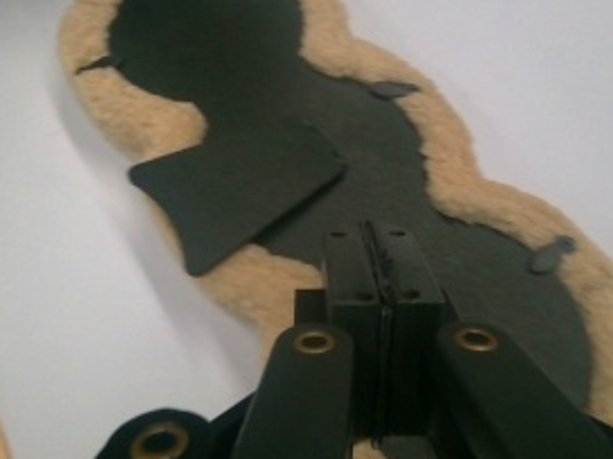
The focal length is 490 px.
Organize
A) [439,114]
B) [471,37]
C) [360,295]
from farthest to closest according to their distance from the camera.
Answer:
[471,37] > [439,114] > [360,295]

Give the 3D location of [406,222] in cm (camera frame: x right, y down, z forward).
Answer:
(3.6, -0.2, 17.9)

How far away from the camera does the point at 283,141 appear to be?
194 mm

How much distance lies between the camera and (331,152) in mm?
192

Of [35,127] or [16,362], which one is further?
[35,127]

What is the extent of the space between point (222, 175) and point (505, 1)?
20.6cm

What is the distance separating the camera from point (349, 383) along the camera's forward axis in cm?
6.3

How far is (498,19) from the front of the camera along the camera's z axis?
27.0 centimetres

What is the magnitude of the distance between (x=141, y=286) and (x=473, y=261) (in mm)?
127

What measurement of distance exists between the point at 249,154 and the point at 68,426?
11.5 centimetres

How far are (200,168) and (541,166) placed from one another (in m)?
0.156

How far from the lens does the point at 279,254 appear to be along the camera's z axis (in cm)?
17.2

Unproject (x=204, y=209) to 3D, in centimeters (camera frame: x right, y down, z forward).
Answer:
(-3.6, -0.7, 17.4)

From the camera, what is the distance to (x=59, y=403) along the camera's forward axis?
175 mm

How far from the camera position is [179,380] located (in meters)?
0.179

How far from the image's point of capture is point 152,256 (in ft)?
0.659

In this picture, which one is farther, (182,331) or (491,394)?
(182,331)

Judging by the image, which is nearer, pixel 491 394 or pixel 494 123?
pixel 491 394

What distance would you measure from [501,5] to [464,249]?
0.582ft

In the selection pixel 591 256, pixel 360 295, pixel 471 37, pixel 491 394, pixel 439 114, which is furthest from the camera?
pixel 471 37

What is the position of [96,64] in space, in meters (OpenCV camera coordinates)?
(-0.088, -0.070, 0.208)

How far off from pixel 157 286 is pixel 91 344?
0.031 m

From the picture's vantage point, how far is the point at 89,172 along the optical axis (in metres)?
0.217
